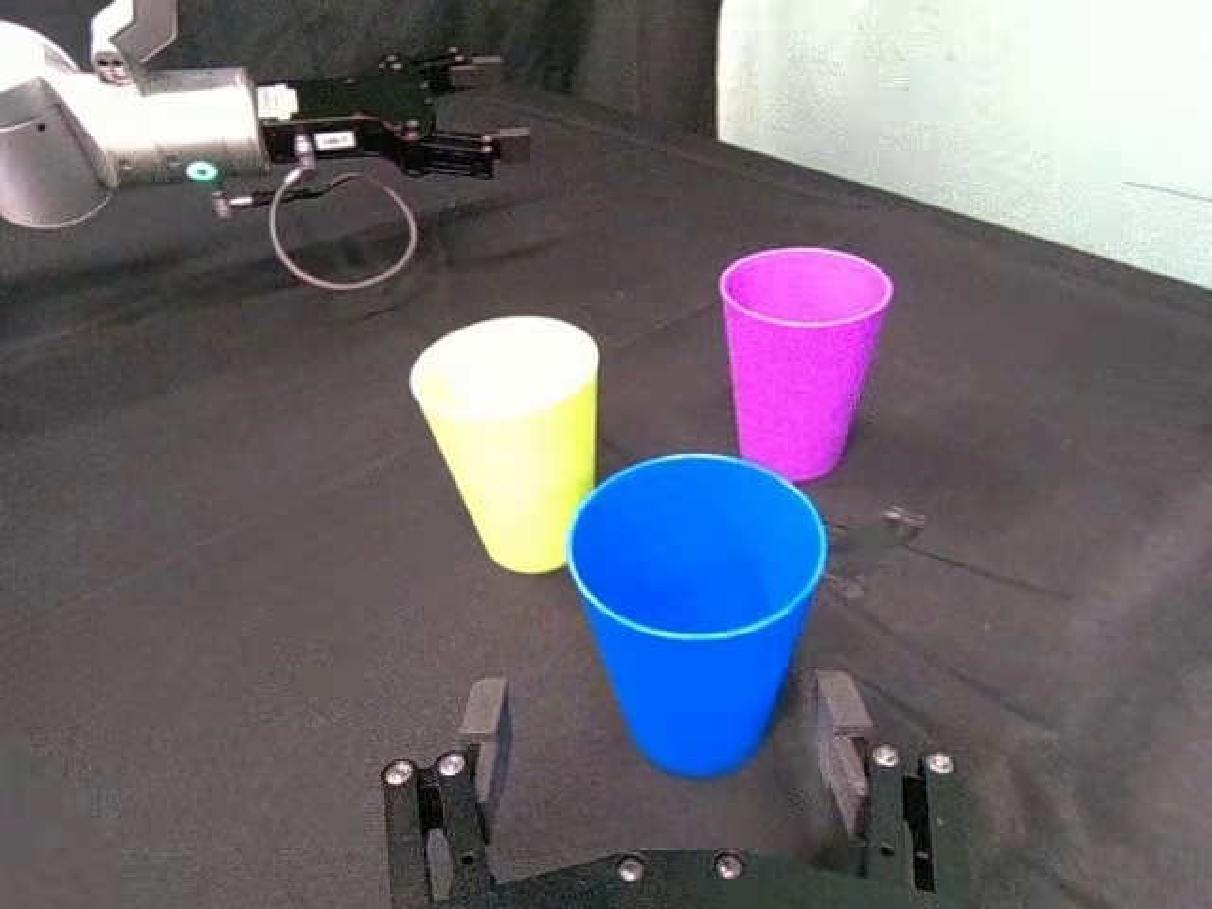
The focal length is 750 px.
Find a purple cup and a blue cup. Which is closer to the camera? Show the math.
Purple cup: at (815, 294), depth: about 31.4 cm
Blue cup: at (695, 550), depth: about 23.3 cm
Compare the depths: 23.3 < 31.4
Answer: blue cup
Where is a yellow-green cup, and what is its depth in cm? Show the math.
Position in the image: (502, 387)
Edges: (504, 319), (504, 567)
Apparent size = 567 - 319 = 248 px
Real size: about 9.4 cm
Distance = focal length * real size / apparent size = 750 * 9.4 / 248 = 28.4 cm
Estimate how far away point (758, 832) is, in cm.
20.9
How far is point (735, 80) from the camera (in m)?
0.983
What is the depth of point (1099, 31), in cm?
62.7
